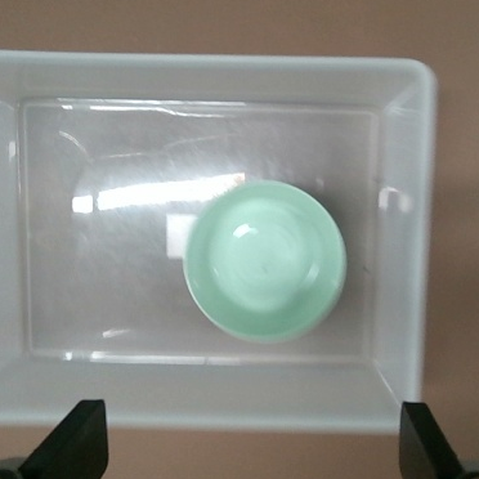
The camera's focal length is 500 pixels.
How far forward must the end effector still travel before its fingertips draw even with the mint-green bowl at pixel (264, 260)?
25.5 centimeters
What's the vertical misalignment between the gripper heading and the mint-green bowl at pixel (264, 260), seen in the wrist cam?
up 2.6 centimeters
